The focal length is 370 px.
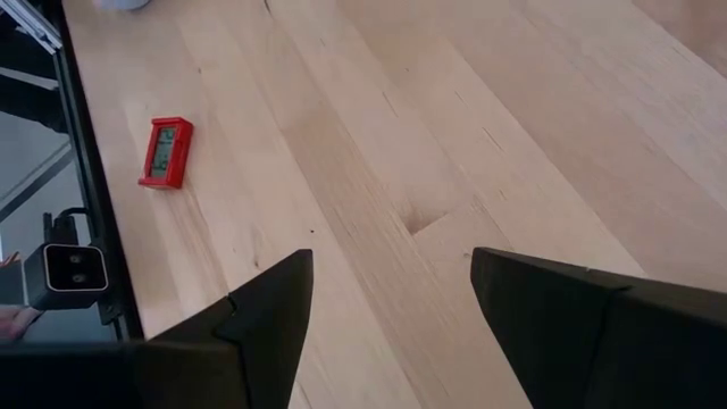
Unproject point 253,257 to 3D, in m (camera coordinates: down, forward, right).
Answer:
(0.040, 0.280, -0.083)

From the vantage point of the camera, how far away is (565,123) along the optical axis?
0.720 feet

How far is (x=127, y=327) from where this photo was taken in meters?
0.31

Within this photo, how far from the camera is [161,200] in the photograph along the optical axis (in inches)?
12.99

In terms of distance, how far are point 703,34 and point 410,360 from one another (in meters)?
0.25

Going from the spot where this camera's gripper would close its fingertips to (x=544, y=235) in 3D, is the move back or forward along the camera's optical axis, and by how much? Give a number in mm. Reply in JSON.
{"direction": "forward", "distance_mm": 101}

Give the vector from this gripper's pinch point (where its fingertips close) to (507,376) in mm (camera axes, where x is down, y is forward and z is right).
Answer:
(76, 93, 68)

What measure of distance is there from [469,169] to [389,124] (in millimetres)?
66

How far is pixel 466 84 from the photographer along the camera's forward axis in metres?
0.25

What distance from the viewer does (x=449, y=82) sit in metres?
0.25

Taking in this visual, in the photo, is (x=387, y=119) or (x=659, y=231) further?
(x=387, y=119)

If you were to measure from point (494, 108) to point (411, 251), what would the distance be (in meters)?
0.11

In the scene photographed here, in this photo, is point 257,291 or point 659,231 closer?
point 257,291

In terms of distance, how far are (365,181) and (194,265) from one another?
0.16m

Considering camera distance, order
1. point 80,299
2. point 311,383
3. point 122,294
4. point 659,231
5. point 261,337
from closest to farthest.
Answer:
point 261,337 → point 659,231 → point 311,383 → point 80,299 → point 122,294

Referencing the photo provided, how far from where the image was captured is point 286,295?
80 millimetres

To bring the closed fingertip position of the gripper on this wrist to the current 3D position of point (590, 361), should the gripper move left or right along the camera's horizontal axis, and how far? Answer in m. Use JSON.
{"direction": "right", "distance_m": 0.027}

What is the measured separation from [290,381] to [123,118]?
394 mm

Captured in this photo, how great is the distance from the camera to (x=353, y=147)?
27.0cm

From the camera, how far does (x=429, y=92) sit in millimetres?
257

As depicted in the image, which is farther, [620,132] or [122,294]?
[122,294]

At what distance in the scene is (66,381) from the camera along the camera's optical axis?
35 mm

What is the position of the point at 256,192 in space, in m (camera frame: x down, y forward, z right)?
(-0.009, 0.293, -0.085)

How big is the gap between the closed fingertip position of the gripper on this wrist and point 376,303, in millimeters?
136

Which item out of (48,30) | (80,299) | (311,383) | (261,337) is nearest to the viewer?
(261,337)

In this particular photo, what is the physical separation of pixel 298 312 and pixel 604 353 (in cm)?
6.2

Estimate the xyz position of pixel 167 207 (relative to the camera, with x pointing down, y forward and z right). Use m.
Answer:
(0.003, 0.326, -0.173)
